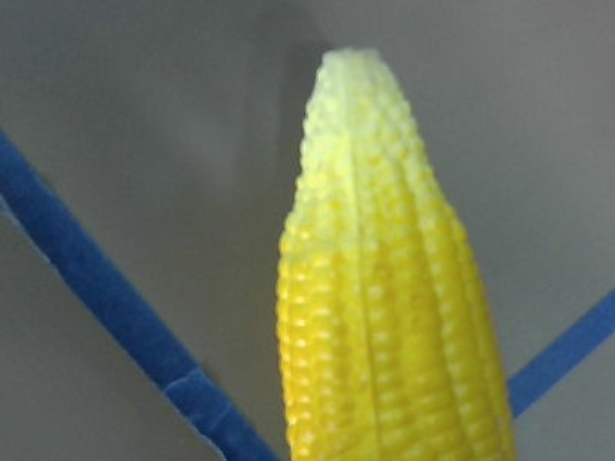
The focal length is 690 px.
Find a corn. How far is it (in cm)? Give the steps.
Location: (392, 359)
Edge pixels: (278, 350), (493, 331)
Apparent span = √((493 − 278)² + (350 − 331)²) = 216 px
Real span ≈ 4.2 cm
Depth = focal length × real span / apparent span = 690 × 4.2 / 216 = 13.4 cm
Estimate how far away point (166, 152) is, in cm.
14.7
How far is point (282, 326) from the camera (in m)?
0.136
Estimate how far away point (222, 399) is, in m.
0.157
